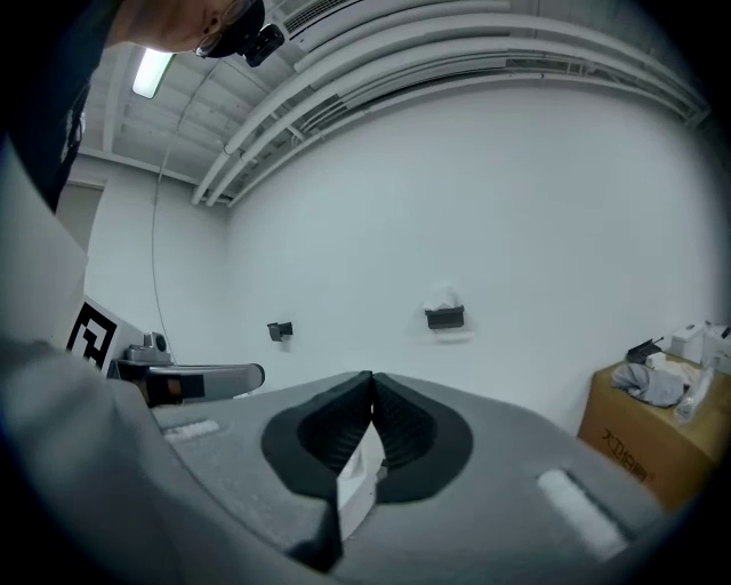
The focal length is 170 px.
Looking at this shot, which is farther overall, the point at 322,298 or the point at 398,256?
the point at 322,298

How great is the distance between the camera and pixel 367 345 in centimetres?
95.2

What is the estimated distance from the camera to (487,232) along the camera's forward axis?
0.702 m

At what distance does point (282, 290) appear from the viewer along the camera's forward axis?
4.136 ft

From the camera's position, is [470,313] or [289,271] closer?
[470,313]

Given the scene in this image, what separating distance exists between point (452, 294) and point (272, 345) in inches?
55.25

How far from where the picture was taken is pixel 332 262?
41.74 inches

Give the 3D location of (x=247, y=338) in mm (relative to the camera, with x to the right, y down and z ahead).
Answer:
(-1211, 502, 1502)

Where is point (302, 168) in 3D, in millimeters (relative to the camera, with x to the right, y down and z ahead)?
(-551, -1020, 1234)

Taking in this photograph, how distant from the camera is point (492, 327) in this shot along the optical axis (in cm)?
68.7

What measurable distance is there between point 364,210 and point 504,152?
87.0 centimetres

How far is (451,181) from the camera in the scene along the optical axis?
2.519 ft

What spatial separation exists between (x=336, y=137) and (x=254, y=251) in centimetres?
124.7

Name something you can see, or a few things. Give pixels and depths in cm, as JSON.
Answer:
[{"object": "roll", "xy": [442, 298], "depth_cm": 77.3}]

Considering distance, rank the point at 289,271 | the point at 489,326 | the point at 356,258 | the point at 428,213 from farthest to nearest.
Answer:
the point at 289,271, the point at 356,258, the point at 428,213, the point at 489,326

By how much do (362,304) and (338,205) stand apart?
2.175ft

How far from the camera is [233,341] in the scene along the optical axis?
1647 millimetres

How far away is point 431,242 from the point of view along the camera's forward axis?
0.817 m
